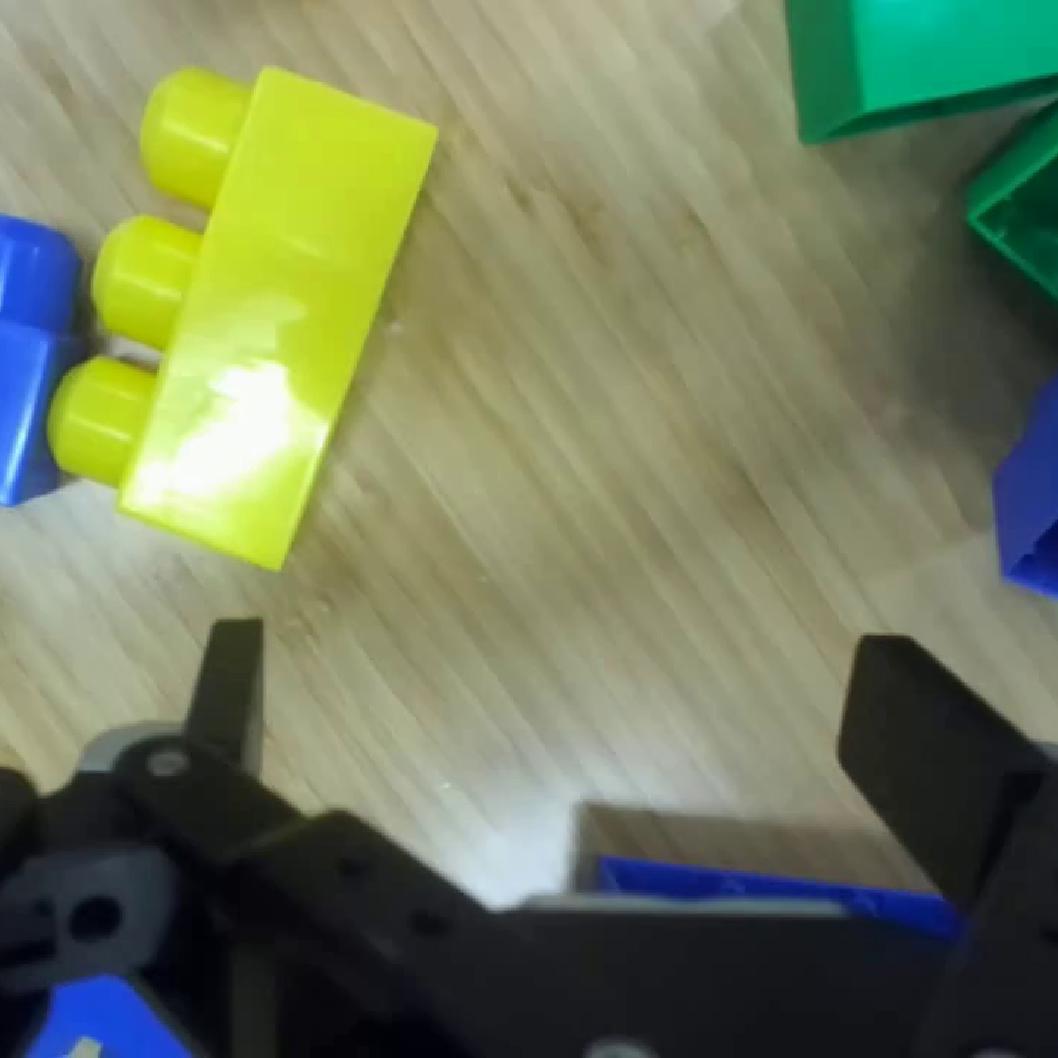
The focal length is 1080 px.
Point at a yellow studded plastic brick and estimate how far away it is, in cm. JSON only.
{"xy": [247, 299], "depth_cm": 22.1}
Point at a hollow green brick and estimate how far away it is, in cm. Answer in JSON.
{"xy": [901, 60], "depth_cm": 21.1}
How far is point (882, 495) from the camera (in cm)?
25.5
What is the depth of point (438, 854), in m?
0.274
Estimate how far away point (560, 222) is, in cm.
24.5
